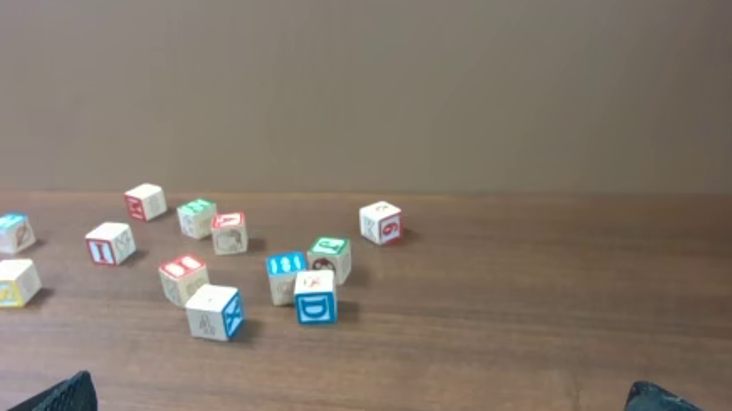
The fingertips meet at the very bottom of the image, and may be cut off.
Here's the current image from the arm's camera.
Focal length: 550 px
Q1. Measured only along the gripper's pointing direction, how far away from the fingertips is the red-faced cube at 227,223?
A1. 0.393m

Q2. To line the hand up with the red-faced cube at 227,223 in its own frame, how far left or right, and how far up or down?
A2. left by 0.128m, down by 0.158m

